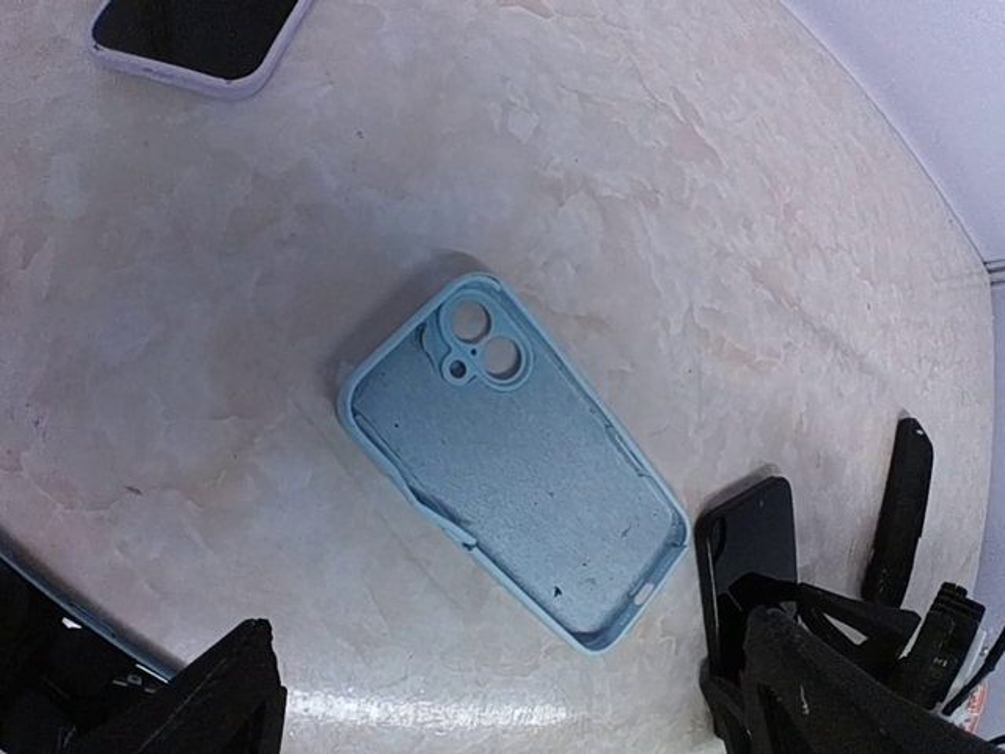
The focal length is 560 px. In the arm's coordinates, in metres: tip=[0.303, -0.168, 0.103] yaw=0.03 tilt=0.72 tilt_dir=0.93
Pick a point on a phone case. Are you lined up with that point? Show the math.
Phone case: pixel (504, 451)
Where the gripper would land if it went straight down: (374, 552)
Error right in the picture ~ 0.050 m
Error up in the picture ~ 0.033 m
Picture right, in the arm's axes = (cos(yaw), sin(yaw)) = (cos(0.03), sin(0.03)) = (1.000, 0.030)
Picture up, in the arm's axes = (-sin(yaw), cos(yaw)) = (-0.030, 1.000)
Move = error right * picture right + error up * picture up = 0.050 * (1.000, 0.030) + 0.033 * (-0.030, 1.000) = (0.049, 0.035) m
New position = tip + move = (0.303, -0.168) + (0.049, 0.035) = (0.352, -0.133) m
Length of the move = sqrt(0.049**2 + 0.035**2) = 0.060 m
Lined up (within 0.02 m)? 0.060 >= 0.02, so no
